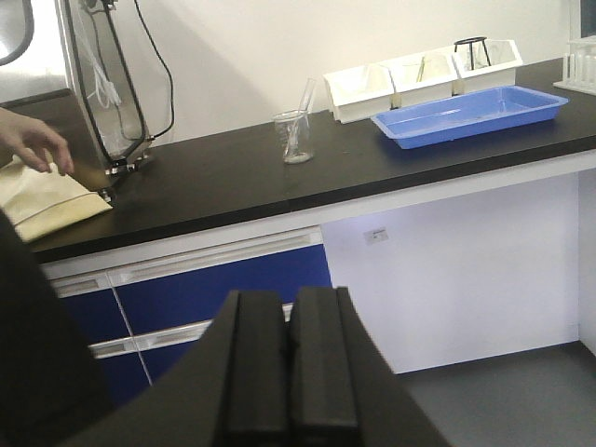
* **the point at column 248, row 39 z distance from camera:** 139.4 centimetres
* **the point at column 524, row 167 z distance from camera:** 76.6 centimetres
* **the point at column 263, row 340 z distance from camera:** 9.7 centimetres
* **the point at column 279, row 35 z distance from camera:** 139.0 centimetres
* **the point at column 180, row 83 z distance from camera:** 143.4 centimetres
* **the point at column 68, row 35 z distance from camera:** 87.1 centimetres
